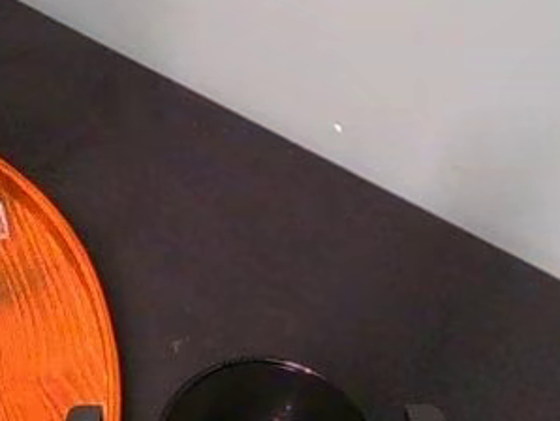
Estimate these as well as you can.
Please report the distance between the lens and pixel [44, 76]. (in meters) Approx. 0.412 m.
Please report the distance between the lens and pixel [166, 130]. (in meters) Approx. 0.391 m.
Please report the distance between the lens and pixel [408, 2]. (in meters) Approx. 0.321 m.
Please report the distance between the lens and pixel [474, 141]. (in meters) Approx. 0.341 m.
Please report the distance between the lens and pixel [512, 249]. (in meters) Approx. 0.362 m.
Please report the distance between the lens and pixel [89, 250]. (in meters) Approx. 0.325 m.
